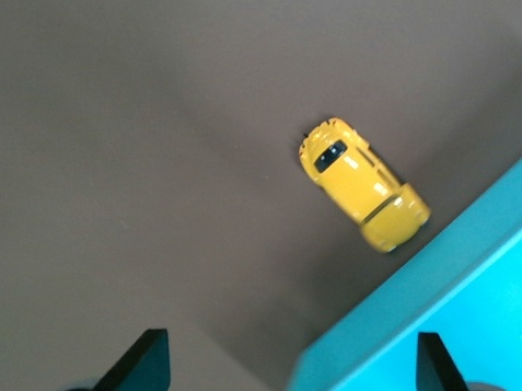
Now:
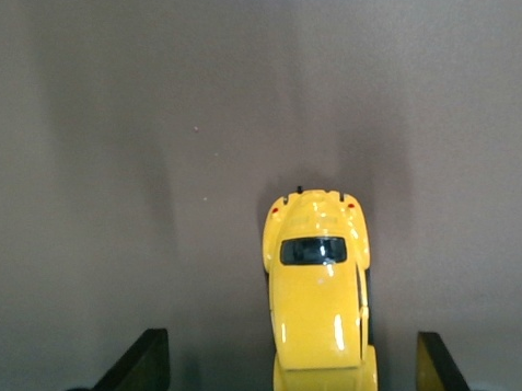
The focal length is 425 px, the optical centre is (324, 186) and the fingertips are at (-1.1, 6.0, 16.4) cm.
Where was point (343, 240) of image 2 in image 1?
[340, 140]
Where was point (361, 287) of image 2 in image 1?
[367, 155]
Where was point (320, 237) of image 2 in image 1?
[329, 146]
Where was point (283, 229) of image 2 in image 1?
[310, 158]
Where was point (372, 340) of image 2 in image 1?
[404, 179]
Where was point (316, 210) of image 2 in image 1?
[319, 137]
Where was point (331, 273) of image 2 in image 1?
[346, 158]
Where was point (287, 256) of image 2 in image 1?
[320, 167]
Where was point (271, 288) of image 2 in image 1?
[327, 191]
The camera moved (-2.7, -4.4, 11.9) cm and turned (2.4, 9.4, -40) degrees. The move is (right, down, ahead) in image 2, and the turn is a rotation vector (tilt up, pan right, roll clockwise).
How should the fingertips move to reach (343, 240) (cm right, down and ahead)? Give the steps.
In image 1: (340, 140)
Lens distortion: small
Corrected for the turn = (340, 140) rotated by (-2.4, -9.4, 40) degrees = (296, 154)
Shift in y = 154 - 240 = -86 px
Pixels from centre = 154 - 186 = -32 px
Depth = (focal length * move down - pixels from centre * move ahead) / shift = (425 * (-4.4) - (-32) * 11.9) / (-86) = (-1870 - (-380.8)) / (-86) = -1489.2 / (-86) = 17.3 cm
Right of the camera = (x - centre x) * depth / focal length = (343 - 324) * 17.3 / 425 = 0.8 cm
Down from the camera = (y - centre y) * depth / focal length = (240 - 186) * 17.3 / 425 = 2.2 cm
Offset = (right, down, depth) - fingertips = (0.8, 2.2, 17.3) - (-1.1, 6.0, 16.4) = (1.9, -3.8, 0.9) cm
Would the fingertips close on that exact spot? no
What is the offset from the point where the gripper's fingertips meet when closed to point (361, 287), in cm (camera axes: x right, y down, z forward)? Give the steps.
In image 1: (367, 155)
Lens distortion: small
Corrected for the turn = (367, 155) rotated by (-2.4, -9.4, 40) degrees = (306, 183)
Shift in y = 183 - 287 = -104 px
Pixels from centre = 183 - 186 = -3 px
Depth = (focal length * move down - pixels from centre * move ahead) / shift = (425 * (-4.4) - (-3) * 11.9) / (-104) = (-1870 - (-35.7)) / (-104) = -1834.3 / (-104) = 17.6 cm
Right of the camera = (x - centre x) * depth / focal length = (361 - 324) * 17.6 / 425 = 1.5 cm
Down from the camera = (y - centre y) * depth / focal length = (287 - 186) * 17.6 / 425 = 4.2 cm
Offset = (right, down, depth) - fingertips = (1.5, 4.2, 17.6) - (-1.1, 6.0, 16.4) = (2.6, -1.8, 1.2) cm
Would the fingertips close on that exact spot? maybe
